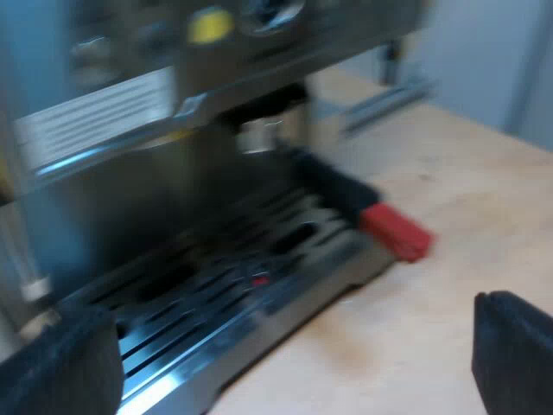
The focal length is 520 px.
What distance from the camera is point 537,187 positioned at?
62.1 centimetres

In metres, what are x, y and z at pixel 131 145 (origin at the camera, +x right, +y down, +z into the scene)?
(-0.077, -0.038, 0.266)

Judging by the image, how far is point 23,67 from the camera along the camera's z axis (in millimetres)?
213

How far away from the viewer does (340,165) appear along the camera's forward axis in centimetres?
66.5

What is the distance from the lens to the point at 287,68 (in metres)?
0.321

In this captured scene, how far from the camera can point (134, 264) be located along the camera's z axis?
0.447m

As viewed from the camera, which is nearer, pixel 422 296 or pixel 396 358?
pixel 396 358

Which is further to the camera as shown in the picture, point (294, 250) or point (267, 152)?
point (294, 250)

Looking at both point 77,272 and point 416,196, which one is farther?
point 416,196

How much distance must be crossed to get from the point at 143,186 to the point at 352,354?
0.223 meters

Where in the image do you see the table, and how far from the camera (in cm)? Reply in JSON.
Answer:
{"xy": [450, 164], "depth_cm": 66.1}

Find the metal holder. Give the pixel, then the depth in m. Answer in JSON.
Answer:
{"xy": [263, 129], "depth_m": 0.392}

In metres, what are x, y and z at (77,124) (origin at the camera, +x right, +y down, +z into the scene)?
(-0.094, -0.044, 0.240)

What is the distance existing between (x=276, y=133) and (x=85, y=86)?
0.620 feet

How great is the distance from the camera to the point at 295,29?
0.310 metres

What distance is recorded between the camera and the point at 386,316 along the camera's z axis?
0.471 metres

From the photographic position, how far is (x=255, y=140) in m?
0.398

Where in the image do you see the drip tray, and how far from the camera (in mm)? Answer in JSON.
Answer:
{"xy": [216, 293], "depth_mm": 420}

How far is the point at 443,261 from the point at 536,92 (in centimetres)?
65.0

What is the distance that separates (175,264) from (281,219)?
10.8 centimetres

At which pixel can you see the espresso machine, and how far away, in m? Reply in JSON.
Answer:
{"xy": [130, 173], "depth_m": 0.415}
